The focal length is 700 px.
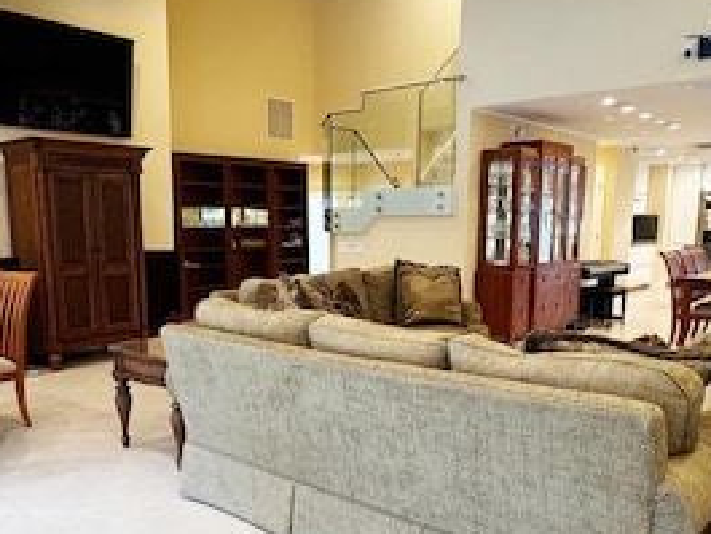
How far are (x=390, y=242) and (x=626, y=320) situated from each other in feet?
12.6

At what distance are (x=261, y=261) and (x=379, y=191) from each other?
2025 millimetres

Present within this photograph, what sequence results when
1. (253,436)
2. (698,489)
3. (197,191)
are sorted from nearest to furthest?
(698,489)
(253,436)
(197,191)

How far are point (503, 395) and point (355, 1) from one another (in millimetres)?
8776

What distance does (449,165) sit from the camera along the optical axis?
23.8ft

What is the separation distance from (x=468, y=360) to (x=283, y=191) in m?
7.19

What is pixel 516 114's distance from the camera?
735cm

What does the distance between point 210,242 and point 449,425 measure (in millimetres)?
6552

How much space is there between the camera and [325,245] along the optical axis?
367 inches

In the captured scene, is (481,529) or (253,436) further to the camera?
(253,436)

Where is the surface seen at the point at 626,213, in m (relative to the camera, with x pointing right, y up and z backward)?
(4.16, 0.74, -11.55)

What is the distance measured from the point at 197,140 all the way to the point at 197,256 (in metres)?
1.46

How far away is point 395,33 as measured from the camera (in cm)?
967

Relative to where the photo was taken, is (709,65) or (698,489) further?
(709,65)

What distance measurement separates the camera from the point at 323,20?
10217 millimetres

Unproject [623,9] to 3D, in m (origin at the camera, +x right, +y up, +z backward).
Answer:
(2.08, 1.99, -6.05)

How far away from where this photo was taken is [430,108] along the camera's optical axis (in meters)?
7.52

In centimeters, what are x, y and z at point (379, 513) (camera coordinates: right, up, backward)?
(8, -93, -252)

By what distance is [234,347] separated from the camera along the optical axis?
9.33 feet

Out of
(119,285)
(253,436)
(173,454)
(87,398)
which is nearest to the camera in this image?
(253,436)

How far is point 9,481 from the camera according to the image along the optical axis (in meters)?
3.44

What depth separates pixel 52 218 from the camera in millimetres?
5772

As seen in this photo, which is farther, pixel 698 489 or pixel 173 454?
pixel 173 454
